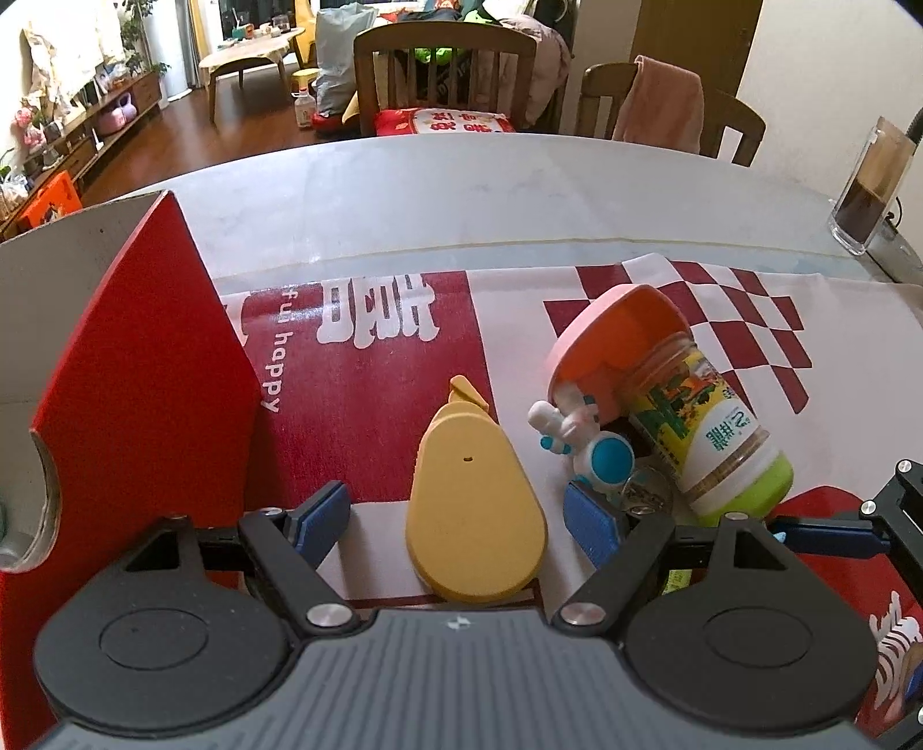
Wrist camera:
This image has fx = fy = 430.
Input: On a mirror-reversed display of this view, which side of the yellow pear-shaped toy at (471, 502) would the green-lidded jar at (710, 439) show up on, left or right?
Output: left
Input: Which border of the frame, left or right, lies nearest the red cardboard box at (133, 375)?
Output: left
Input: Pushing the orange cup at (612, 341) over toward the yellow pear-shaped toy at (471, 502): left or right, camera view?
Output: left
Input: Sweeping your gaze up the frame from its lower edge, which would you notice first, the orange cup at (612, 341) or the yellow pear-shaped toy at (471, 502)?
Output: the yellow pear-shaped toy
